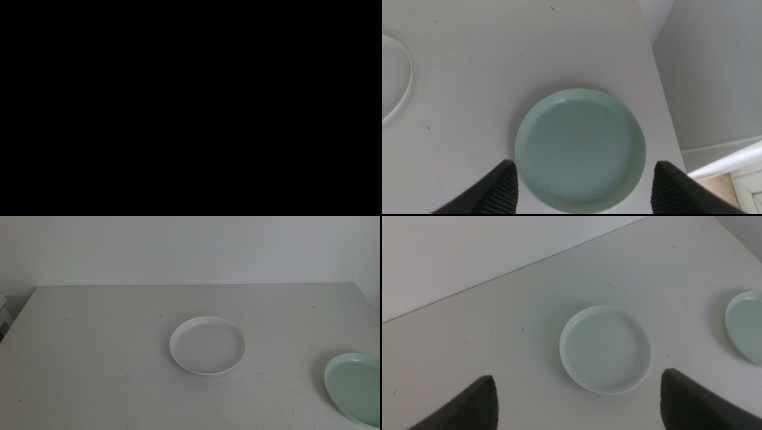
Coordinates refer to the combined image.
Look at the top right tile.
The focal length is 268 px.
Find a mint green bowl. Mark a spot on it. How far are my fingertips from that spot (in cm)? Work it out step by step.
Where the fingertips would meet: at (587, 177), depth ~ 11.9 cm
Mint green bowl: at (580, 150), depth ~ 39.8 cm
Ahead = object depth - fingertip depth = 39.8 - 11.9 = 27.9 cm
Right of the fingertips ~ 0.7 cm
Down from the fingertips ~ 3.4 cm
Straight-line distance = sqrt(ahead**2 + right**2 + down**2) = sqrt(27.9**2 + 0.7**2 + 3.4**2) = 28.1 cm
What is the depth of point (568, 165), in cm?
38.8
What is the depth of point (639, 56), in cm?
47.1
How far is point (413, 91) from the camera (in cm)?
42.5
